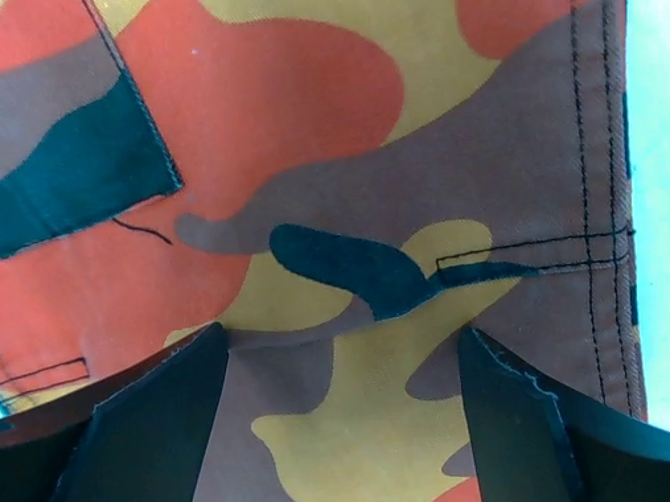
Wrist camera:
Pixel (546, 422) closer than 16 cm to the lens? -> Yep.
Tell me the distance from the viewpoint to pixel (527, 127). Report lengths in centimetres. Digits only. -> 11.6
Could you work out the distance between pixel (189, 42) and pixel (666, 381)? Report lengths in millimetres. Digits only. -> 150
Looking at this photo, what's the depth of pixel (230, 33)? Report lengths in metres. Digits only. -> 0.121
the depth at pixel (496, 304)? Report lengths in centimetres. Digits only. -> 13.4
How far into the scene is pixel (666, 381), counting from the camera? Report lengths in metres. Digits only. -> 0.134
